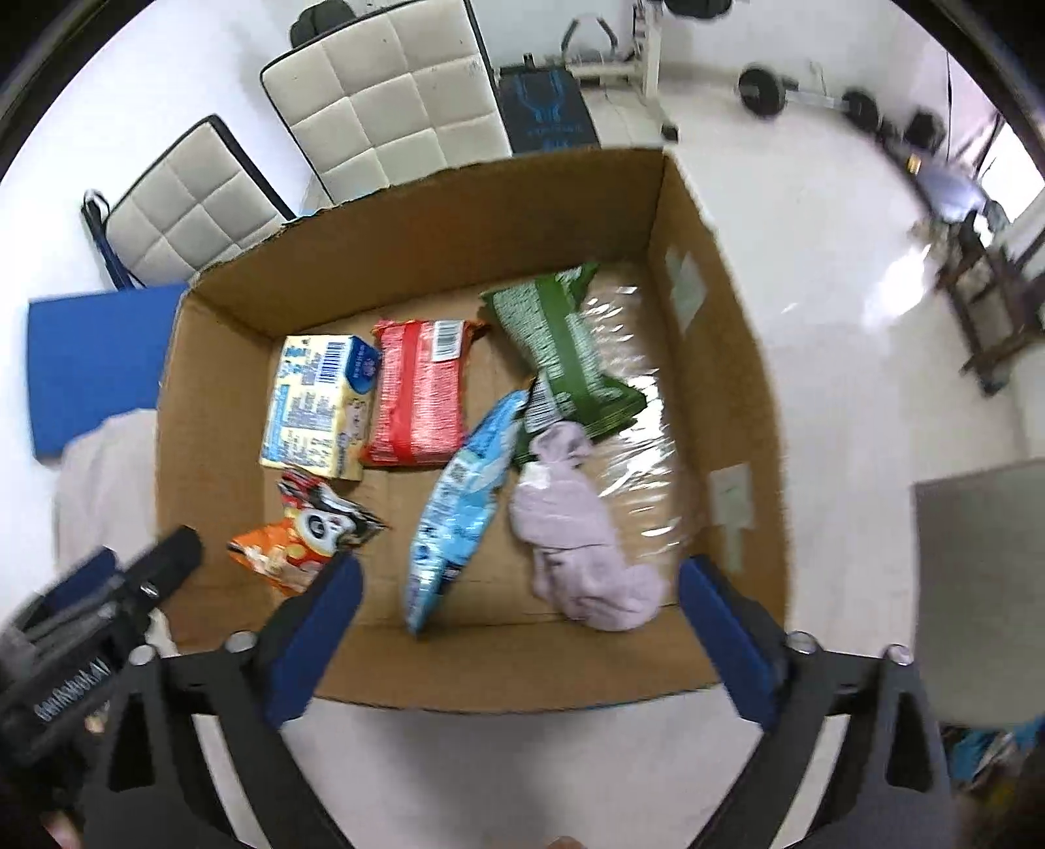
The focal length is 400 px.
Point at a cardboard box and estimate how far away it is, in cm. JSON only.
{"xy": [418, 249], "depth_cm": 21.9}
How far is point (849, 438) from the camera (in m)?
0.213
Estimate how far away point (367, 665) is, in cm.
16.9
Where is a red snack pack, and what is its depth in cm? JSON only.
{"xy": [418, 428], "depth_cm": 21.6}
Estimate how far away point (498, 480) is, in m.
0.205
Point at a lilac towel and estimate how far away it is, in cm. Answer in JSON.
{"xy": [556, 511], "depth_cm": 18.7}
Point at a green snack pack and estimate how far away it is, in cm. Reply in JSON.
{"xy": [539, 317], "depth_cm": 19.6}
